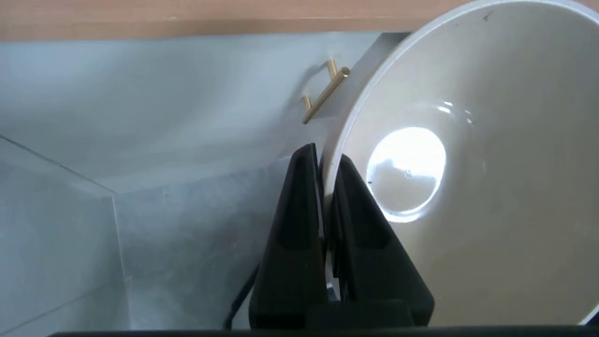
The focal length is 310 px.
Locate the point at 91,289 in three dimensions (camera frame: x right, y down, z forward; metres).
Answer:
(-0.418, 0.237, 0.618)

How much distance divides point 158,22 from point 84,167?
1.279ft

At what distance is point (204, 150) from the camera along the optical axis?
0.55 meters

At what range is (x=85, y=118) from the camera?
317 mm

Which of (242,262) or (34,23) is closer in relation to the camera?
(34,23)

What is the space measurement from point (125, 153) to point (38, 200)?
0.15m

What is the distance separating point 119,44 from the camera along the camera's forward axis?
215 millimetres

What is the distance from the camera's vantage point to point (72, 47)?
0.678 feet

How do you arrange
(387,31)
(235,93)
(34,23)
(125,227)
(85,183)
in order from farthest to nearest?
(125,227)
(85,183)
(235,93)
(387,31)
(34,23)

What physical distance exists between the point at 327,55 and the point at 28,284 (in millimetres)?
500

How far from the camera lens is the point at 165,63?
0.25 meters

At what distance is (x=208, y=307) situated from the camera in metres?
0.88

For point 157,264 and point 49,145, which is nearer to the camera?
point 49,145

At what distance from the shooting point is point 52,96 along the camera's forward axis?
0.26 metres

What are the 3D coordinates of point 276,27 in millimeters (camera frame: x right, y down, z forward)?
(-15, -107, 225)

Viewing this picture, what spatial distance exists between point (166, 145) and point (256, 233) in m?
0.54

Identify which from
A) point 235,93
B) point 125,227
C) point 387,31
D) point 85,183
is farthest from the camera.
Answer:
point 125,227

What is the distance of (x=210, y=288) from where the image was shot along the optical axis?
89.0 cm

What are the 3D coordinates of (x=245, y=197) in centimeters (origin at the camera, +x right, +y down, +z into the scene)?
(-16.0, 7.5, 95.3)

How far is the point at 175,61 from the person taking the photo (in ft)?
0.83

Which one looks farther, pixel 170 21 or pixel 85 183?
pixel 85 183

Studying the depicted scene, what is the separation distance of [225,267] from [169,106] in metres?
0.68

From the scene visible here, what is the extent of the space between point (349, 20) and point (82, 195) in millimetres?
655
